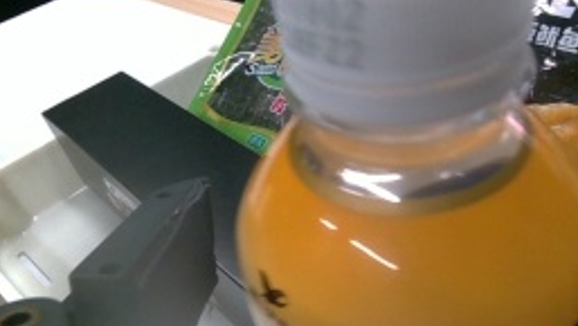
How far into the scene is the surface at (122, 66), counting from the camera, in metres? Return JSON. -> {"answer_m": 0.423}
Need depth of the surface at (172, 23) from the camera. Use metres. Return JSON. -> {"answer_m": 0.478}
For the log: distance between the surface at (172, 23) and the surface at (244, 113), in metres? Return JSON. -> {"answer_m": 0.223}
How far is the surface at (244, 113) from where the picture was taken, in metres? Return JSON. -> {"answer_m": 0.298}
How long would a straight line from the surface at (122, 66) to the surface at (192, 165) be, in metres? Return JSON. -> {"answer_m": 0.245}
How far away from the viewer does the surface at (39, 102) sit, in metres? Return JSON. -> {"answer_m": 0.395}
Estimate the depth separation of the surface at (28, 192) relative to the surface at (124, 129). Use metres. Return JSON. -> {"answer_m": 0.041}
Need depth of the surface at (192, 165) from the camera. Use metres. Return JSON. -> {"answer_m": 0.212}
